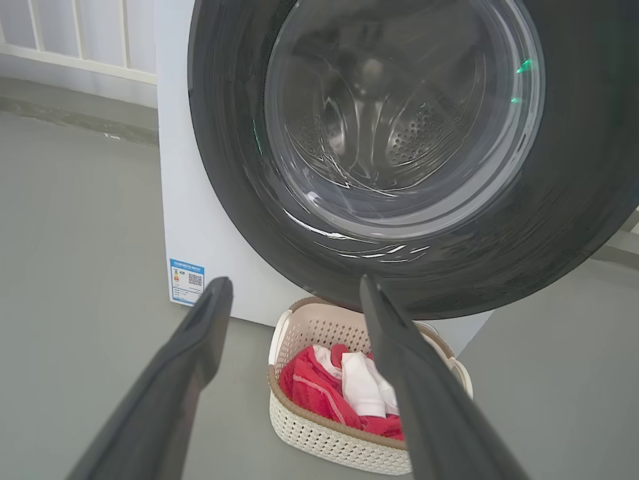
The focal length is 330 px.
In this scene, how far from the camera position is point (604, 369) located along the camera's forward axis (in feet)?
2.892

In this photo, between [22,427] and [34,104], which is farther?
[34,104]

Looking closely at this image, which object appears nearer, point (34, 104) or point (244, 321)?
point (244, 321)

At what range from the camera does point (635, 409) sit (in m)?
0.786

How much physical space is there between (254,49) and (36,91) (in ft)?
5.026

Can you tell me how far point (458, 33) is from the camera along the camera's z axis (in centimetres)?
40.0

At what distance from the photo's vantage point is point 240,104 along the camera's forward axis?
0.464 m

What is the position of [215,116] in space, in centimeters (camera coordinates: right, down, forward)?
(-14.6, -17.4, 45.2)

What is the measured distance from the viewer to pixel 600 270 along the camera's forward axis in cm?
138.9

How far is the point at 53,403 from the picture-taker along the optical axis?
49.0 centimetres

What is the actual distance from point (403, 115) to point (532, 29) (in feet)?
0.560

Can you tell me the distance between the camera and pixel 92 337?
0.611m

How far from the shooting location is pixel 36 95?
1.306 meters

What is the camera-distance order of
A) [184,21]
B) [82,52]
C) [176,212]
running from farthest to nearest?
1. [82,52]
2. [176,212]
3. [184,21]

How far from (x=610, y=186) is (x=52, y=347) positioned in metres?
0.872

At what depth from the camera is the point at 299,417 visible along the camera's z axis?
42.8cm

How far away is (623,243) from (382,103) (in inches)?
63.06

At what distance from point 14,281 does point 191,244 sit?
44.8 cm

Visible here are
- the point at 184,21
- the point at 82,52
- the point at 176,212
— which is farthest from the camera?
the point at 82,52

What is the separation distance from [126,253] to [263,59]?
2.126 ft

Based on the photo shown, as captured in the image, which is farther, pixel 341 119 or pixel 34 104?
pixel 34 104

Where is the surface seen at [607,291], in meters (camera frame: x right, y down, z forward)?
(1.098, 0.194, 1.257)

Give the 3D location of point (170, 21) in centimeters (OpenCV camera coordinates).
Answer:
(-20.7, -30.5, 44.0)
